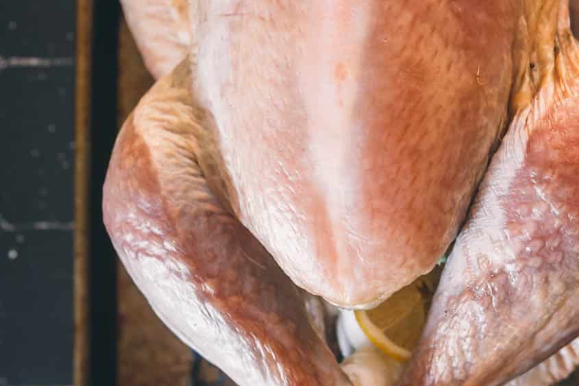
At what distance from the camera does the lemon slice at (x=399, y=320) appear, in inches?
Answer: 28.0
Range to the whole turkey at (x=393, y=120), in inches?
Answer: 24.6
Let me know the depth of the point at (x=392, y=42). (in inches)
Answer: 24.7
Estimate depth: the point at (x=378, y=251). (in inches)
Answer: 24.8
What's the distance from my viewpoint to the point at (x=230, y=282), in inches?
Answer: 25.8
Range to the point at (x=279, y=62), in inches?
Answer: 24.9
